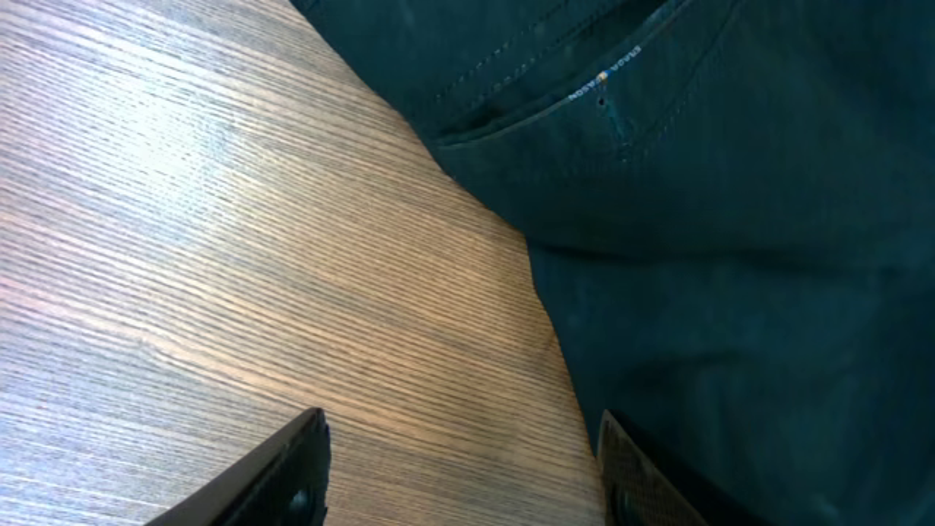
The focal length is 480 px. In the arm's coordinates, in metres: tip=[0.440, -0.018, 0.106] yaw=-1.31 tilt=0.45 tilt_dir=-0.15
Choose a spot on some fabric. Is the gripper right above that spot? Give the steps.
Fabric: at (693, 136)
Spot straight below the gripper: (415, 328)
Error right in the image: about 0.081 m
Error up in the image: about 0.072 m
Image right, in the arm's axes = (cos(yaw), sin(yaw)) = (cos(-1.31), sin(-1.31)) = (0.258, -0.966)
Image up, in the arm's axes = (-sin(yaw), cos(yaw)) = (0.966, 0.258)
Move = error right * image right + error up * image up = 0.081 * (0.258, -0.966) + 0.072 * (0.966, 0.258) = (0.090, -0.060) m
Goal = tip + move = (0.440, -0.018) + (0.090, -0.060) = (0.530, -0.078) m
Distance to move = sqrt(0.090^2 + (-0.060)^2) = 0.108 m
Lined up (within 0.02 m)? 0.108 >= 0.02, so no
